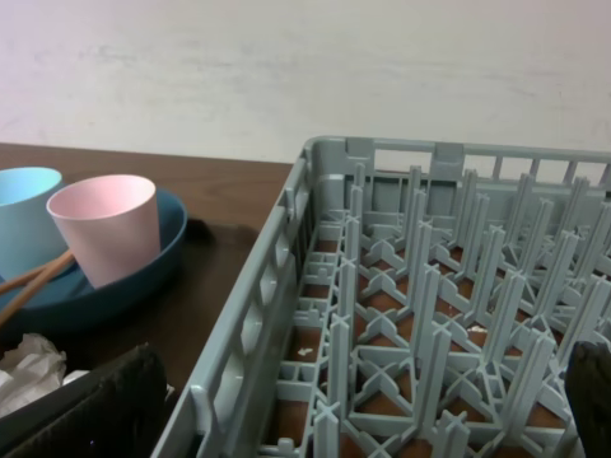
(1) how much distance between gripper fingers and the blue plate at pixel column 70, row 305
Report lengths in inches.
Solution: approx. 10.7 inches
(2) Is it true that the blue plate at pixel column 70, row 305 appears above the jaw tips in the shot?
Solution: yes
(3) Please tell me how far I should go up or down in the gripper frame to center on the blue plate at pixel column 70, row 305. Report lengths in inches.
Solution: down 3.8 inches
